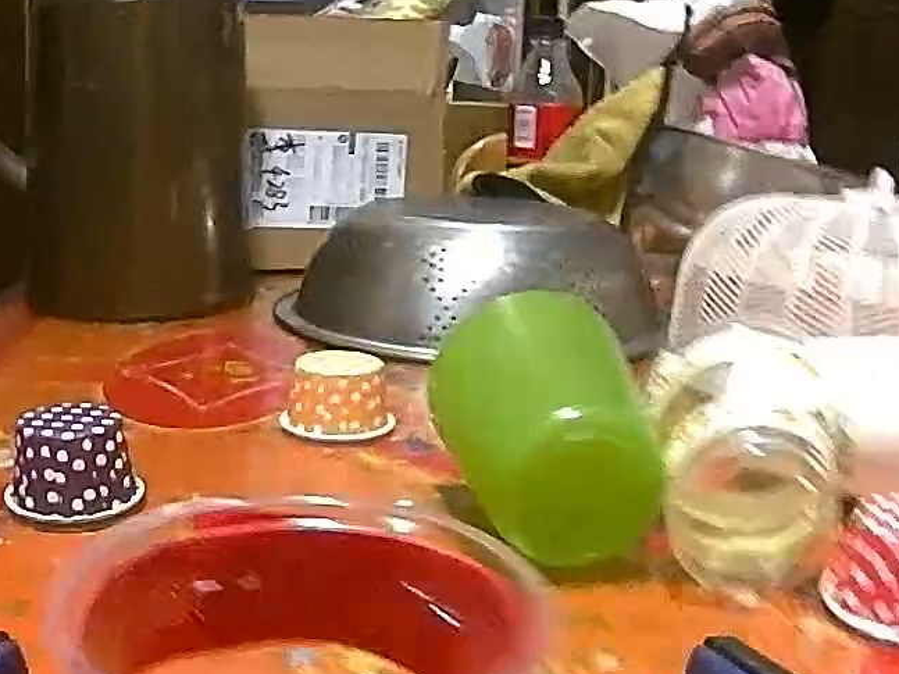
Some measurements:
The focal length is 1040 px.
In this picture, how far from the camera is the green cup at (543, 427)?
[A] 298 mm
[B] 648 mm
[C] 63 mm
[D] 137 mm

[A]

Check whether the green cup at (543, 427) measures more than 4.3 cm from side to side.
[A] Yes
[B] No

[A]

